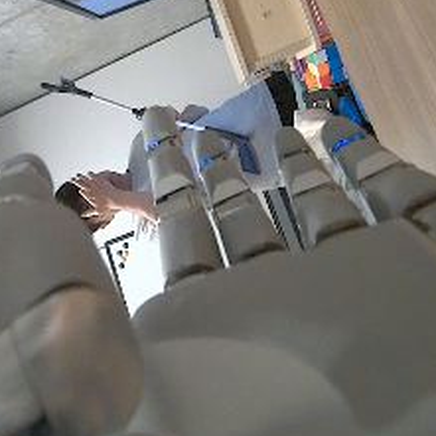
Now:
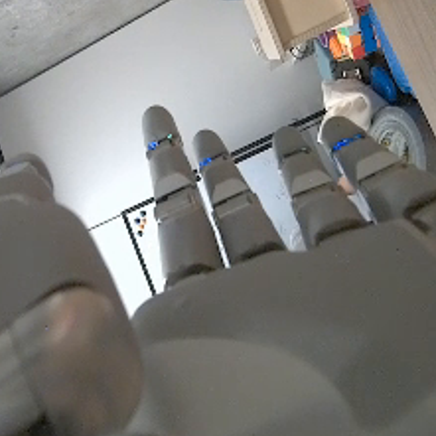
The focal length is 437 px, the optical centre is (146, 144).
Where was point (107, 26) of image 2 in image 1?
[103, 58]
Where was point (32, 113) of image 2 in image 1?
[24, 137]
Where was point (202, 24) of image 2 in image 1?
[195, 61]
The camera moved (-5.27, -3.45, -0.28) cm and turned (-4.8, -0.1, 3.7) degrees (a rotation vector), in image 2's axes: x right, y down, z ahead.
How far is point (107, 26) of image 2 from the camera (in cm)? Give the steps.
Same point in image 1: (103, 58)
Lens distortion: small, but non-square pixels can throw off triangulation
Depth ≈ 238.5 cm
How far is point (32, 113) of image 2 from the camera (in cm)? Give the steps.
Same point in image 1: (24, 137)
Lens distortion: small
With the camera's turn undone = (24, 137) rotated by (4.8, 0.1, -3.7) degrees = (23, 108)
Shift in x = 23 − 32 = -9 px, too small to triangulate
Depth ≈ 257.6 cm
